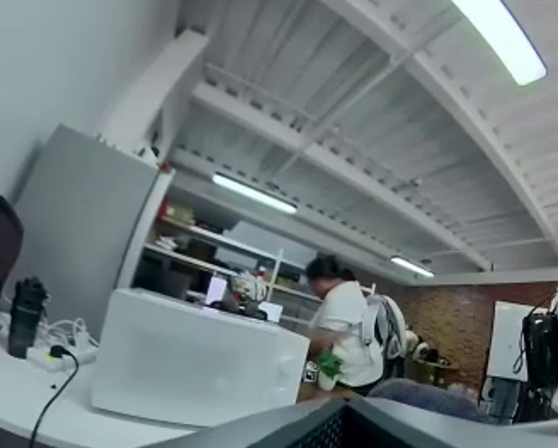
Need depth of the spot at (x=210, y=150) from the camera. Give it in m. 3.78 m
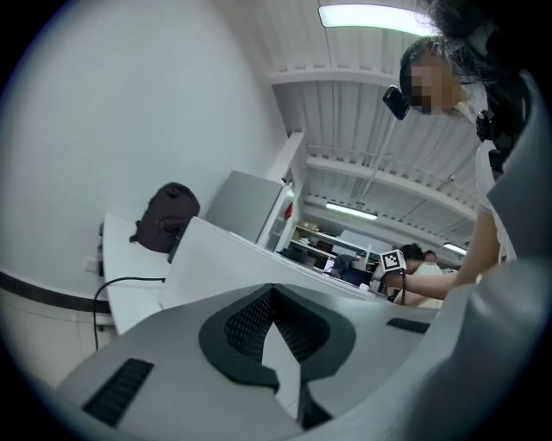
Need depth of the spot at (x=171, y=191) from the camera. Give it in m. 0.55 m
